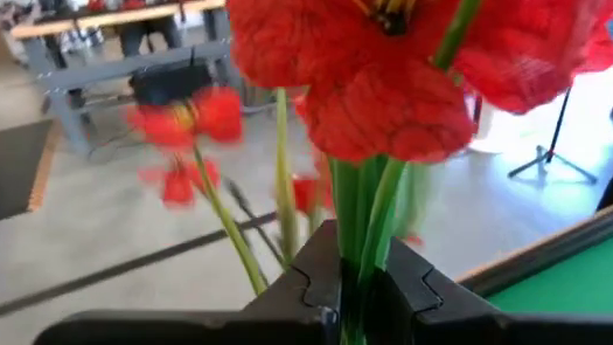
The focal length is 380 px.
| measured depth of the spot at pixel x=475, y=178 | 207 centimeters |
| the spot at pixel x=392, y=250 vs the spot at pixel x=565, y=181 nearer | the spot at pixel x=392, y=250 |
| camera depth of the spot at pixel x=263, y=213 | 201 centimeters |
| the spot at pixel x=392, y=250 ↔ the spot at pixel x=263, y=213 distance | 195 centimeters |
